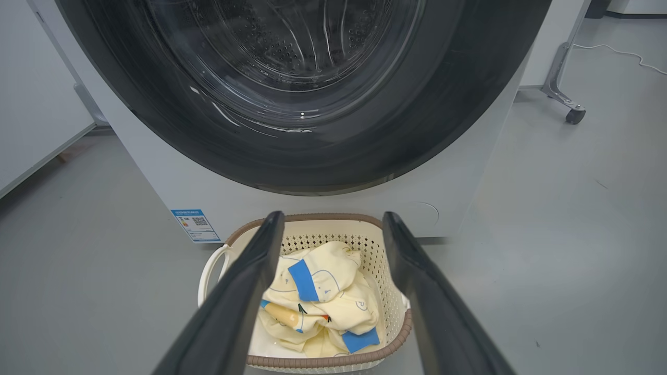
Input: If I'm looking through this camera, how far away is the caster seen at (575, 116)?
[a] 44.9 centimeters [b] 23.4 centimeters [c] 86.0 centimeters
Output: [c] 86.0 centimeters
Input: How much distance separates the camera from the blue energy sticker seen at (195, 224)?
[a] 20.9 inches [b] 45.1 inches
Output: [a] 20.9 inches
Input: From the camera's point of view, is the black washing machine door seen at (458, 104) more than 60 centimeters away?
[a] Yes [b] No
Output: [b] No
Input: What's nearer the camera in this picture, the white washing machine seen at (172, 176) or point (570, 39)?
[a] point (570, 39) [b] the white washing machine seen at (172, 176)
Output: [b] the white washing machine seen at (172, 176)
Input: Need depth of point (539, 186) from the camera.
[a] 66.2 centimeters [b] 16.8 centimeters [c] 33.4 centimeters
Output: [a] 66.2 centimeters
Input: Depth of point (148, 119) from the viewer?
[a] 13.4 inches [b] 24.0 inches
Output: [a] 13.4 inches
